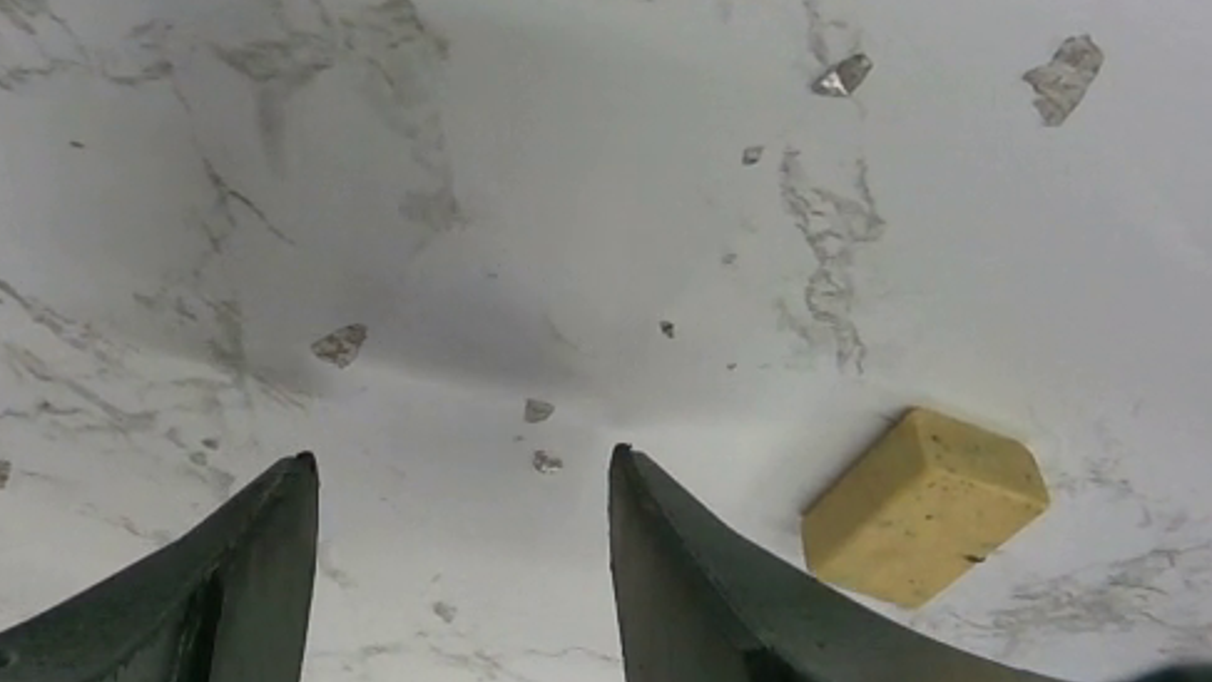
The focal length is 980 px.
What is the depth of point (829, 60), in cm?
11.5
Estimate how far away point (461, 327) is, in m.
0.151
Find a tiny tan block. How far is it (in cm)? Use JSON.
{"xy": [941, 491], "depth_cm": 14.4}
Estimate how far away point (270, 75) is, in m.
0.125
